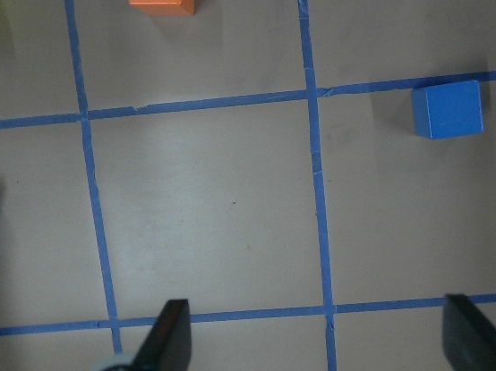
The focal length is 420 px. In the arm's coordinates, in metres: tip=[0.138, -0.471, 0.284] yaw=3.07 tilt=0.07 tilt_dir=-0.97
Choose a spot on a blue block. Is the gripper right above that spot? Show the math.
Blue block: pixel (447, 109)
Going straight down, the gripper lands at: (307, 195)
Gap right in the image ~ 0.129 m
Gap up in the image ~ 0.085 m
Image right, in the arm's axes = (cos(yaw), sin(yaw)) = (cos(3.07), sin(3.07)) = (-0.997, 0.072)
Image up, in the arm's axes = (-sin(yaw), cos(yaw)) = (-0.072, -0.997)
Move = gap right * image right + gap up * image up = 0.129 * (-0.997, 0.072) + 0.085 * (-0.072, -0.997) = (-0.135, -0.075) m
Goal = tip + move = (0.138, -0.471) + (-0.135, -0.075) = (0.003, -0.546) m
Length of the move = sqrt((-0.135)**2 + (-0.075)**2) = 0.154 m
Lined up (within 0.02 m)? 0.154 >= 0.02, so no
